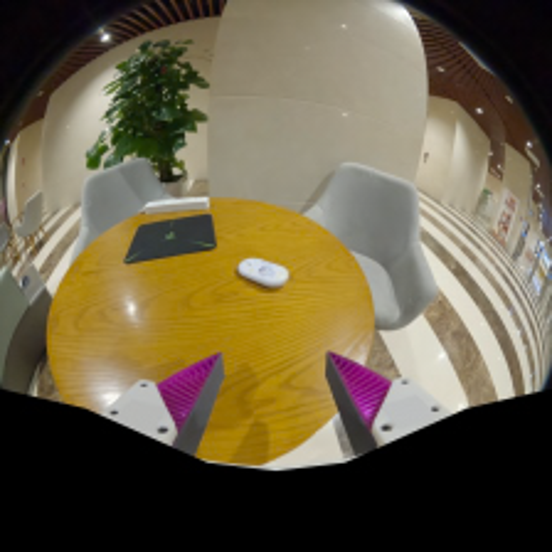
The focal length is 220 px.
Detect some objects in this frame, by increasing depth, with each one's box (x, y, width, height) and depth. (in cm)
- white oval device: [239, 259, 49, 29]; 41.2 cm
- black mat: [126, 214, 91, 50]; 51.4 cm
- white rectangular box: [143, 197, 66, 17]; 64.5 cm
- gray chair: [71, 158, 101, 103]; 91.6 cm
- gray chair: [303, 163, 136, 167]; 104.2 cm

